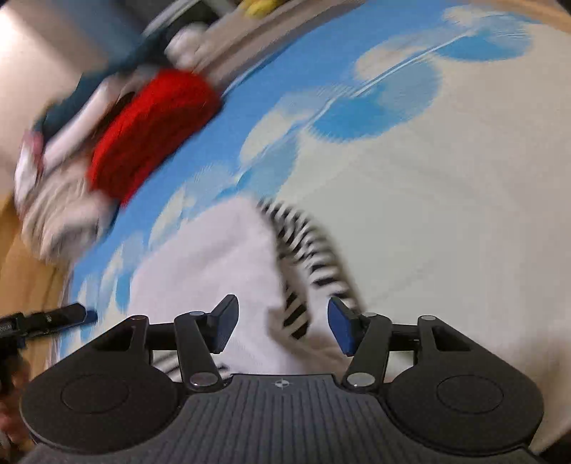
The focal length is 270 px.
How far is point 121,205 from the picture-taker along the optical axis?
990 mm

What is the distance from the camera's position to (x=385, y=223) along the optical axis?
27.3cm

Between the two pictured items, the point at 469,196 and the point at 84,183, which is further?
the point at 84,183

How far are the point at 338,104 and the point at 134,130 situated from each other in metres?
0.71

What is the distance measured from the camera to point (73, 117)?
0.80m

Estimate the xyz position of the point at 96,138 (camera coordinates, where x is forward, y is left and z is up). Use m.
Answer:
(0.825, 0.760, 0.420)

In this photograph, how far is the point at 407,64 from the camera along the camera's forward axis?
38.8 cm

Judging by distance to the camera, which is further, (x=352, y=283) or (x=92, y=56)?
(x=92, y=56)

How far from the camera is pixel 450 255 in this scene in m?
0.21

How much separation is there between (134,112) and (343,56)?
697 millimetres

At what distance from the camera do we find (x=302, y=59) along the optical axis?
68.7 centimetres

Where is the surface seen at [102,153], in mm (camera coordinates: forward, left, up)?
(775, 664, 325)

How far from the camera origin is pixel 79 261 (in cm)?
106.1

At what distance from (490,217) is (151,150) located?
991 millimetres

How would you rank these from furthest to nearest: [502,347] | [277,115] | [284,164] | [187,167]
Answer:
[187,167]
[277,115]
[284,164]
[502,347]

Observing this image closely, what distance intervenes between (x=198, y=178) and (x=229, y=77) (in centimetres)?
75.6

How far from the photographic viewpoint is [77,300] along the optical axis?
0.84m

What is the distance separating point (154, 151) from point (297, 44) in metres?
0.68

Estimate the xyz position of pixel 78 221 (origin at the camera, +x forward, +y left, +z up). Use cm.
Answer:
(88.7, 87.3, 8.7)

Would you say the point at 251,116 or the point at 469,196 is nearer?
the point at 469,196

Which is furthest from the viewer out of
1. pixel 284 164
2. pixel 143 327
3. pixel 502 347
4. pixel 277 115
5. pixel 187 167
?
pixel 187 167

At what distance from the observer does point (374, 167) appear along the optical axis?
0.32 m

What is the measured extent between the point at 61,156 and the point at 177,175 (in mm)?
656
